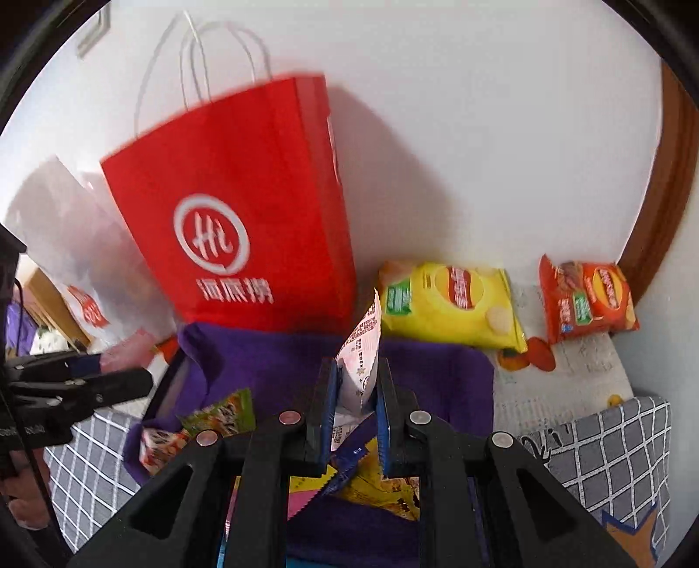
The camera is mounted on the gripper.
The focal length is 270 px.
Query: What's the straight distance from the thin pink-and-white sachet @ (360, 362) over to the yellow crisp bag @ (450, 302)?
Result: 20 centimeters
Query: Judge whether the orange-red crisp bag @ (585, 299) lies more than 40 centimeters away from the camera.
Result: no
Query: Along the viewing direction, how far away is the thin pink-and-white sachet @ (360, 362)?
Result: 11 centimeters
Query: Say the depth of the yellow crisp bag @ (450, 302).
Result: 28 centimeters
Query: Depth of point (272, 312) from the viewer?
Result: 27 centimeters
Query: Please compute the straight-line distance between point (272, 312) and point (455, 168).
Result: 25 centimeters
